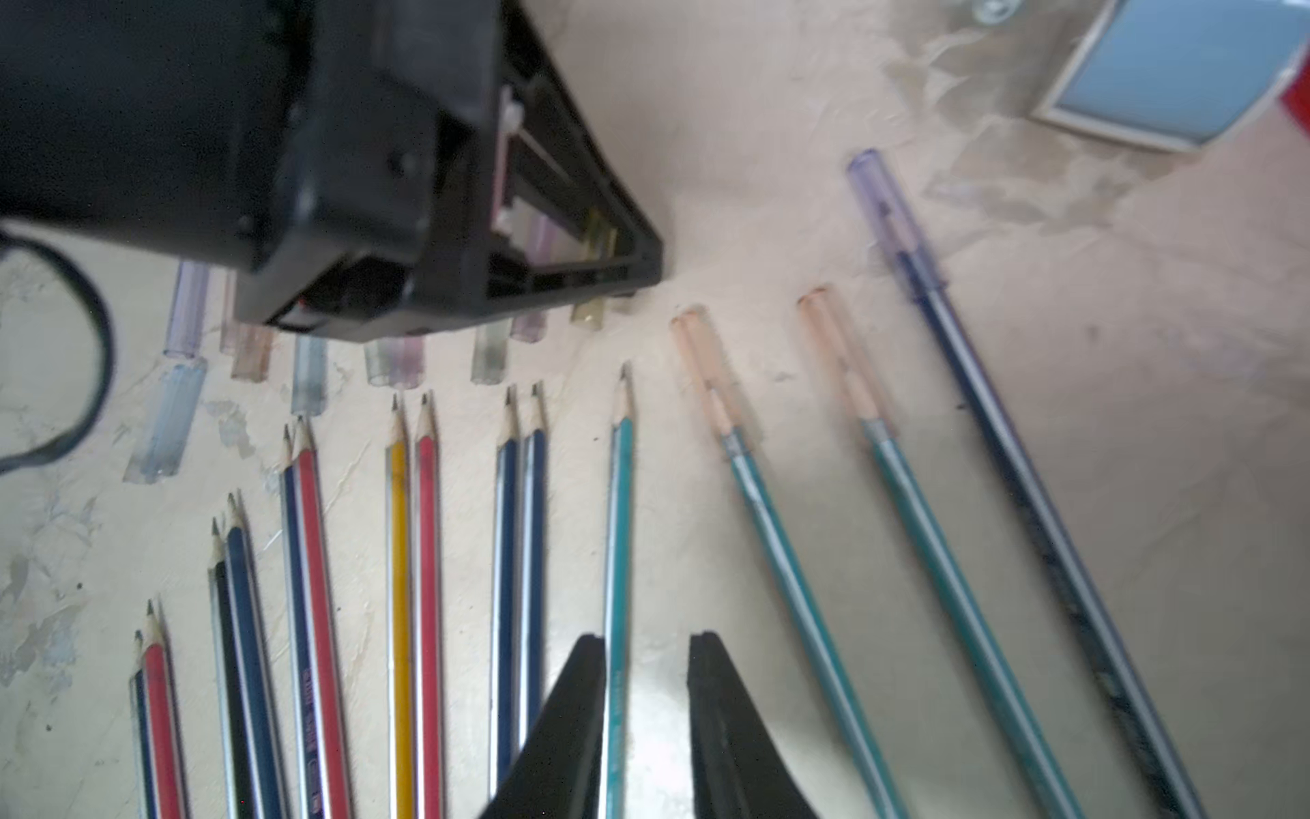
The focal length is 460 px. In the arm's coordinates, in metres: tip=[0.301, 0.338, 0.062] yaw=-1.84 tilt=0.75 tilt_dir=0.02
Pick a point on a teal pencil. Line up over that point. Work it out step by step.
Teal pencil: at (834, 339)
Where the gripper would land: (691, 624)
Offset right in the image: about 0.047 m
Offset up in the image: about 0.078 m
Image right, in the arm's axes = (cos(yaw), sin(yaw)) = (cos(-1.84), sin(-1.84)) = (-0.266, -0.964)
Image up, in the arm's axes = (-sin(yaw), cos(yaw)) = (0.964, -0.266)
Move = offset right * image right + offset up * image up = 0.047 * (-0.266, -0.964) + 0.078 * (0.964, -0.266) = (0.063, -0.066) m
Target = tip + move = (0.301, 0.338) + (0.063, -0.066) = (0.364, 0.272) m
Length of the move = sqrt(0.063^2 + (-0.066)^2) = 0.091 m
Lined up already (within 0.02 m)? 0.091 >= 0.02, so no
